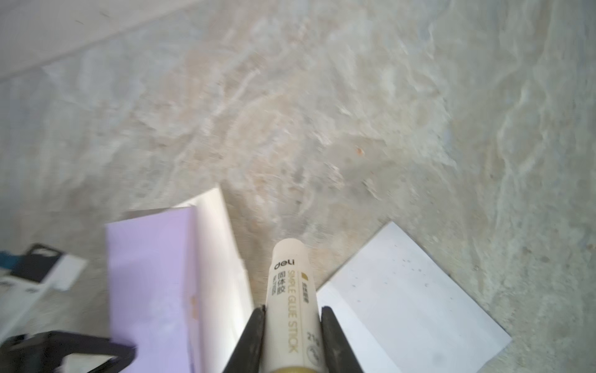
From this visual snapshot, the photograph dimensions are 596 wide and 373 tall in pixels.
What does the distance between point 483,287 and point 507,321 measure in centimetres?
2.8

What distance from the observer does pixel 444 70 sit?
9.24 inches

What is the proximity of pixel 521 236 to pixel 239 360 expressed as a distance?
256mm

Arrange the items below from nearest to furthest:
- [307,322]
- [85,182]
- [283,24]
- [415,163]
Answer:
[307,322], [415,163], [283,24], [85,182]

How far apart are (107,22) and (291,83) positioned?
412 mm

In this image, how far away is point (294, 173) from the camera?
0.251 metres

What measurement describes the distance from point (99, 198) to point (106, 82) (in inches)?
8.12

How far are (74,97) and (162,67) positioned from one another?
19.3 centimetres

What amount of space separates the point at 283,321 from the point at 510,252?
0.228 meters

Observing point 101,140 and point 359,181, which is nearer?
point 359,181

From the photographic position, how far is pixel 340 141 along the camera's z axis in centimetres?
24.6

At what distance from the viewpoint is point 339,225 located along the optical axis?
22.6cm

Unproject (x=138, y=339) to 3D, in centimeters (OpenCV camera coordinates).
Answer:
(-17.8, 15.5, 25.0)

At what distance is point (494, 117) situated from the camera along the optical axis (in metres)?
0.212

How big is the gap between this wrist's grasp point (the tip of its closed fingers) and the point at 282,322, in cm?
1.8

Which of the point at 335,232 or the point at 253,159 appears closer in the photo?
the point at 335,232

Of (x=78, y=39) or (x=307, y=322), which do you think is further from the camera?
(x=78, y=39)

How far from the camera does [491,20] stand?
234 mm

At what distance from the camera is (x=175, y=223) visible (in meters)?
0.275

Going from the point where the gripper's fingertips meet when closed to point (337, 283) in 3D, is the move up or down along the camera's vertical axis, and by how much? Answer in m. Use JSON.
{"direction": "down", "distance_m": 0.028}

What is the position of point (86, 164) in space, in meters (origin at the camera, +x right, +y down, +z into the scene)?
(-0.328, -0.056, 0.341)

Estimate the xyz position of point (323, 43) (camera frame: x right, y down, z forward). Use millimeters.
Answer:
(49, -198, 281)

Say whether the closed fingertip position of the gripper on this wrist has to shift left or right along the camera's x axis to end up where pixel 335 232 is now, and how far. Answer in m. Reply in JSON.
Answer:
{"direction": "right", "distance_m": 0.052}

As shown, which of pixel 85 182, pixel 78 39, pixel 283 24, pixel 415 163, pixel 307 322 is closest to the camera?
pixel 307 322

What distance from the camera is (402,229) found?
21.1 centimetres

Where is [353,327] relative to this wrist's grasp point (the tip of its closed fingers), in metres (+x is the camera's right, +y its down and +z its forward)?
(0.065, 0.064, 0.108)

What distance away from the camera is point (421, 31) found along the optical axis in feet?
0.823
